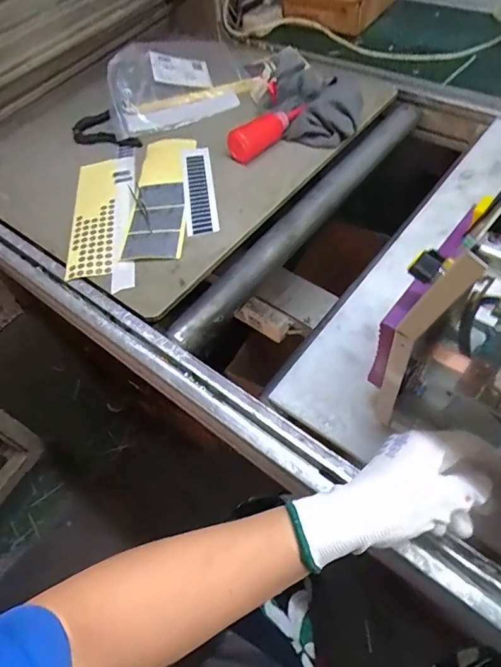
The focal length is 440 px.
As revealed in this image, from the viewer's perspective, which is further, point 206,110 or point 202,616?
point 206,110

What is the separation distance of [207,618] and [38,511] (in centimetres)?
102.7

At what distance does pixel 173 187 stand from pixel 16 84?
38.3 cm

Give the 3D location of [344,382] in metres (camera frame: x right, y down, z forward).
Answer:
(0.098, 0.051, 0.461)

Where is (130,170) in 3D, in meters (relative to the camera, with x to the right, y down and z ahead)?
(-0.193, -0.262, 0.708)

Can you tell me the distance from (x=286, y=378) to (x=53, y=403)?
99.3 cm

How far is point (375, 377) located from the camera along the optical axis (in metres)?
0.375

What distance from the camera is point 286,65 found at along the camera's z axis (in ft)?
2.432

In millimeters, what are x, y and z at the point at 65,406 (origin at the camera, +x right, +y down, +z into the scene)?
(-520, 207, 1239)

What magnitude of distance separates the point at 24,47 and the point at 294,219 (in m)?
0.608

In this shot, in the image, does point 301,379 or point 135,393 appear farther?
point 135,393

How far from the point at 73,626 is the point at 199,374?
258 millimetres

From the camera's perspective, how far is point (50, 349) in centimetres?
129.7

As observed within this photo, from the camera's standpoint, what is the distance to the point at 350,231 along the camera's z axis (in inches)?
40.46

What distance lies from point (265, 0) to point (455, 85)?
0.521 meters

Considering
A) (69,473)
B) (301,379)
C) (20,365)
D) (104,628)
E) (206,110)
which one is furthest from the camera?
(20,365)

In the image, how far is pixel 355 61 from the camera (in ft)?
2.777

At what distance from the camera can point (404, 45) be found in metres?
0.888

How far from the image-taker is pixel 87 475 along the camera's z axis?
118.8 cm

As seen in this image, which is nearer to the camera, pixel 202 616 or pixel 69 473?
pixel 202 616

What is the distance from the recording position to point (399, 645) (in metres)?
0.853

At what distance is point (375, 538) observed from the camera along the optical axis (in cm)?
29.7

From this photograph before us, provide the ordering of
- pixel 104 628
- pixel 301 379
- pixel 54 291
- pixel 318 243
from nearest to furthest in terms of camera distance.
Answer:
pixel 104 628 → pixel 301 379 → pixel 54 291 → pixel 318 243
